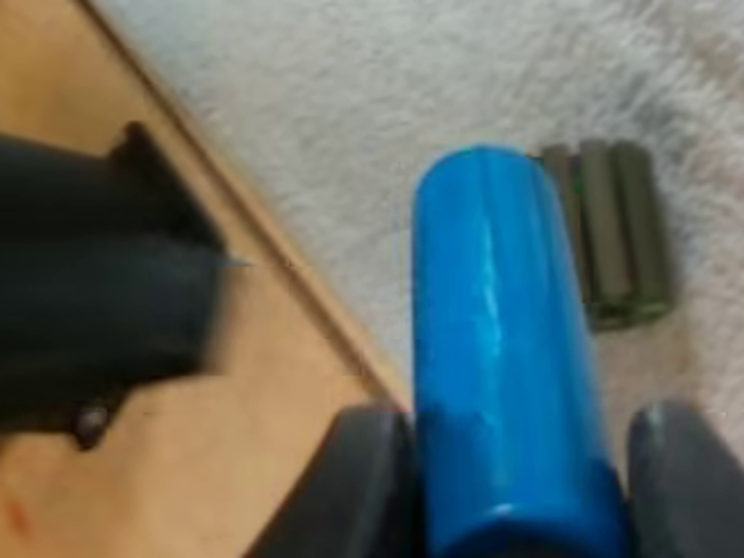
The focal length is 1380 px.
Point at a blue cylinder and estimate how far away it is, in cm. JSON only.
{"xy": [522, 493], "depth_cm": 9.9}
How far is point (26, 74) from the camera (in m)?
0.577
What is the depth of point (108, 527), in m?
0.475
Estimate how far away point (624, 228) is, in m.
0.342
